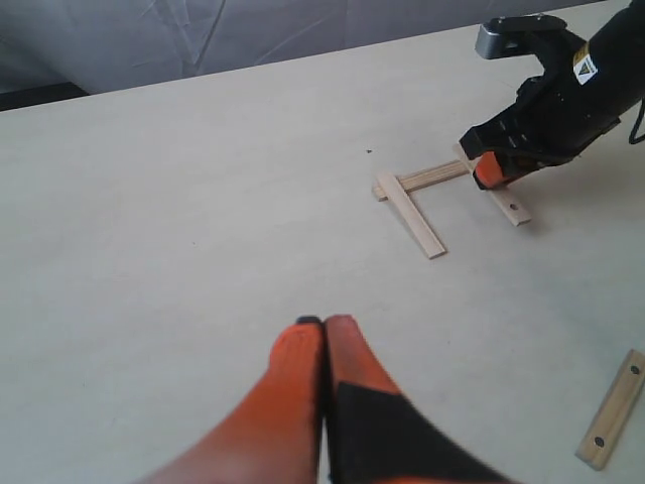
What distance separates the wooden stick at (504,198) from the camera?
20.9 inches.
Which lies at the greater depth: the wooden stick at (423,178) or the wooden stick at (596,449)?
Probably the wooden stick at (423,178).
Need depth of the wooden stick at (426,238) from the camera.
19.5 inches from the camera.
